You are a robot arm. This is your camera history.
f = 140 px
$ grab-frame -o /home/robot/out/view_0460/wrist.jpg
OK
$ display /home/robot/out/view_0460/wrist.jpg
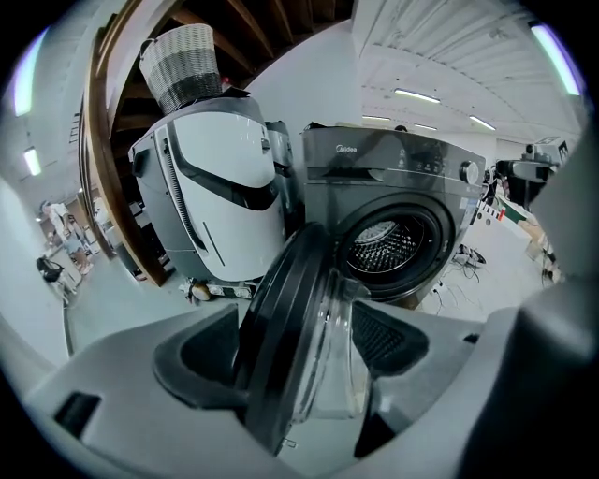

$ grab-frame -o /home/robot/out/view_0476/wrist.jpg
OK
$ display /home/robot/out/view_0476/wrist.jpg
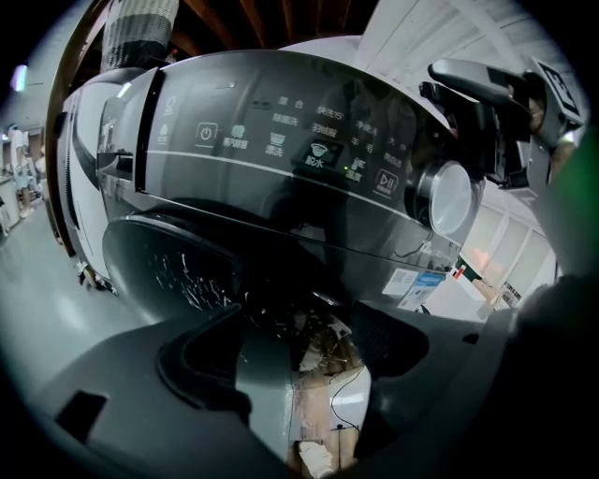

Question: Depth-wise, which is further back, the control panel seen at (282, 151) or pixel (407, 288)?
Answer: Pixel (407, 288), I'd say.

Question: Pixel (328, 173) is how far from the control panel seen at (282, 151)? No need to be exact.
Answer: Around 4 cm.

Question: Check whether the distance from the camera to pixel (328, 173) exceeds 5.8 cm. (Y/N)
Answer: Y

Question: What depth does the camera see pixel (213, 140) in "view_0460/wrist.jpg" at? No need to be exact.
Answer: 40 cm, roughly.

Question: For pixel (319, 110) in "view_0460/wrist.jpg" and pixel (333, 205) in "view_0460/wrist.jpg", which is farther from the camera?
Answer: My answer is pixel (319, 110) in "view_0460/wrist.jpg".

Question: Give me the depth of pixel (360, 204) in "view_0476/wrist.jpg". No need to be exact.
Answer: It's about 10 cm away.

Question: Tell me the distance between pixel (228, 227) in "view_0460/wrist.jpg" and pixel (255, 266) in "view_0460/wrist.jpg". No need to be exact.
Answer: Around 23 cm.

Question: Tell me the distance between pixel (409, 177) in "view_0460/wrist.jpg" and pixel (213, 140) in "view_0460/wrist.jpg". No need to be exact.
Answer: Around 63 cm, point to point.

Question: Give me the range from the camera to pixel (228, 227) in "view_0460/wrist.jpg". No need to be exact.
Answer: It's about 56 cm away.

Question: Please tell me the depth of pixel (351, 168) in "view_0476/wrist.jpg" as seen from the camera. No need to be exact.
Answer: Depth: 9 cm.

